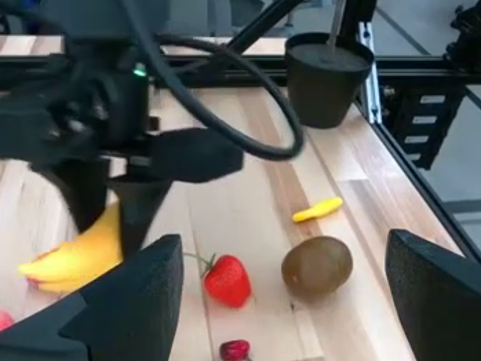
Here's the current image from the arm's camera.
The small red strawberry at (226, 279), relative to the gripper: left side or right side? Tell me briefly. Left, no doubt.
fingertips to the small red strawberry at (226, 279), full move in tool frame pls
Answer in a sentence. Move 2.4 cm to the left, 15.8 cm down and 23.1 cm forward.
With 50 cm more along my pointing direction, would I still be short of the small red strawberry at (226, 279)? no
